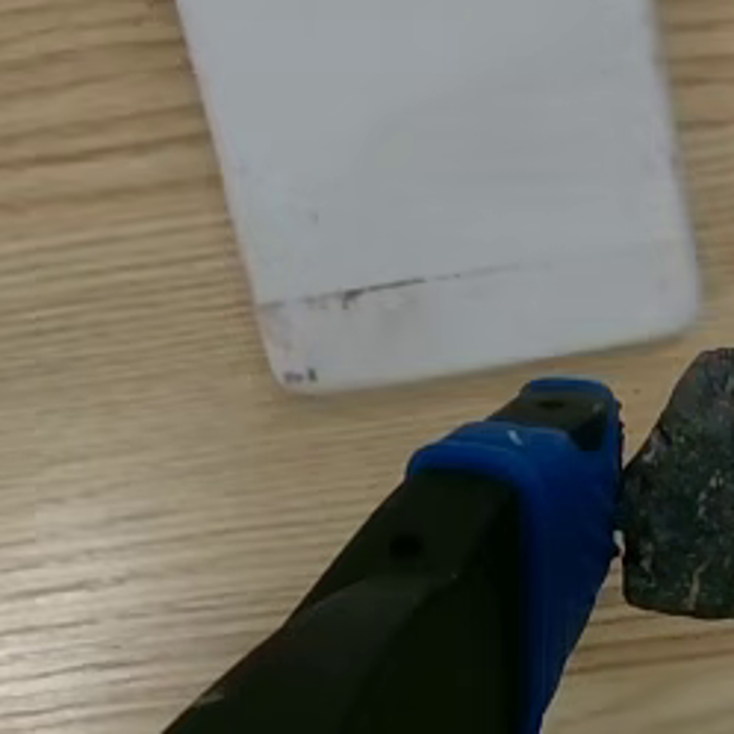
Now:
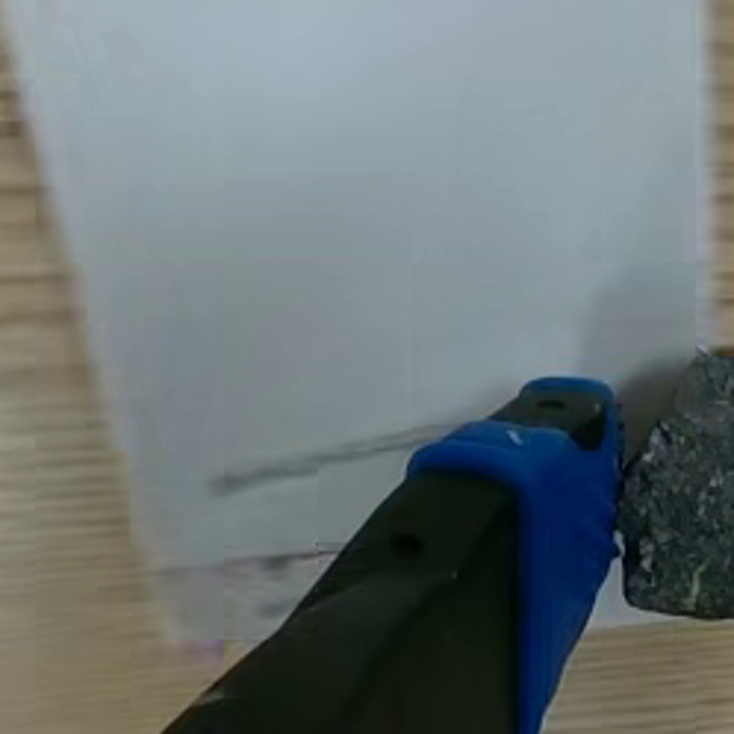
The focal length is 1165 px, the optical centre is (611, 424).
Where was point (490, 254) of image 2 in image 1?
[489, 29]
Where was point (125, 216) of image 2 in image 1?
[232, 22]
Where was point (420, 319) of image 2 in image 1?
[443, 86]
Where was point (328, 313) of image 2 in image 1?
[377, 86]
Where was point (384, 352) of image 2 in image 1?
[420, 114]
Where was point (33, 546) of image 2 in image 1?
[186, 332]
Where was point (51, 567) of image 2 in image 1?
[199, 349]
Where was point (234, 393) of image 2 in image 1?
[315, 156]
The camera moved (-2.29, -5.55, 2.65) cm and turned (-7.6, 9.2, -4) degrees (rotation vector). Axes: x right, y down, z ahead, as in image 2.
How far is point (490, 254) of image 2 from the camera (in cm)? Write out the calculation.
Match in image 1: (489, 29)
Lens distortion: small
With the camera's turn undone = (489, 29) rotated by (7.6, -9.2, 4) degrees = (318, -183)
Parallax in y = -183 − 254 = -437 px
Pixels from centre = -183 − 424 = -607 px
Depth = (focal length × move down − pixels from centre × move ahead) / parallax = (1165 × (-5.55) − (-607) × 2.65) / (-437) = (-6465.75 − (-1608.55)) / (-437) = -4857.2 / (-437) = 11.1 cm
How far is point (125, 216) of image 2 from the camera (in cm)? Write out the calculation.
Match in image 1: (232, 22)
Lens distortion: small
With the camera's turn undone = (232, 22) rotated by (7.6, -9.2, 4) degrees = (20, -233)
Parallax in y = -233 − 216 = -449 px
Pixels from centre = -233 − 424 = -657 px
Depth = (focal length × move down − pixels from centre × move ahead) / parallax = (1165 × (-5.55) − (-657) × 2.65) / (-449) = (-6465.75 − (-1741.05)) / (-449) = -4724.7 / (-449) = 10.5 cm
